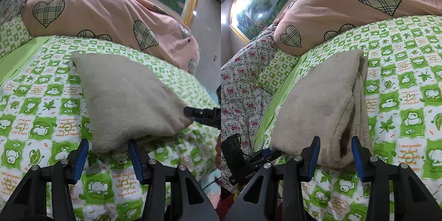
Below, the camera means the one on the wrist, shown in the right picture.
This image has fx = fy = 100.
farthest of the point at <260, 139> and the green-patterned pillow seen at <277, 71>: green-patterned pillow seen at <277, 71>
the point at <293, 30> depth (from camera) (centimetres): 49.6
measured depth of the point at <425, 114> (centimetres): 9.9
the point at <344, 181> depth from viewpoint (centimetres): 13.6
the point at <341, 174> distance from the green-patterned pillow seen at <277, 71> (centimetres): 76.3
